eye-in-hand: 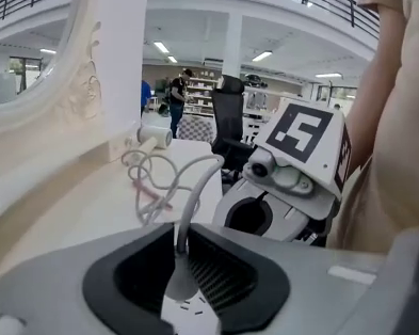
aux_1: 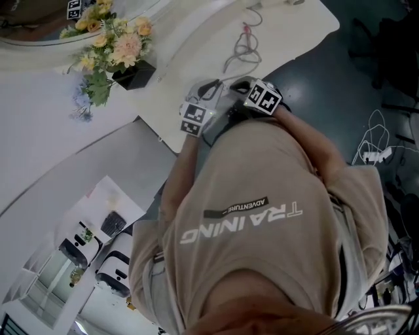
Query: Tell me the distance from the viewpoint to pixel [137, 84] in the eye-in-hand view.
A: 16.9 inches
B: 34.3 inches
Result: B
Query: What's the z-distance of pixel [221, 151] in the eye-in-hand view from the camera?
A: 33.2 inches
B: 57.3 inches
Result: B
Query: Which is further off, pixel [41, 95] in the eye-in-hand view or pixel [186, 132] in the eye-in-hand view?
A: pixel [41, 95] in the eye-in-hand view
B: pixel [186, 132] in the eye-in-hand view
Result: B
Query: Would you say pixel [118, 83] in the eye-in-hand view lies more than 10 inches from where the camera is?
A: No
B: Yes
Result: B
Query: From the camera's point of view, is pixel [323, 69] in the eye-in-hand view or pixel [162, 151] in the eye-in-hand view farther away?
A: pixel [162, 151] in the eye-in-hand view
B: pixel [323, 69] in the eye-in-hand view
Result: B
